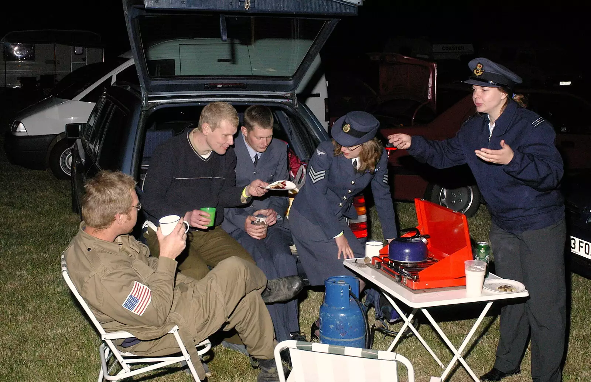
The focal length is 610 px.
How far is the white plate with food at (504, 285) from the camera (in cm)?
335.9
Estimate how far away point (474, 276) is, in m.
3.162
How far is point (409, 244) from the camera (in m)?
3.451
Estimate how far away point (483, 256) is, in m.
3.469
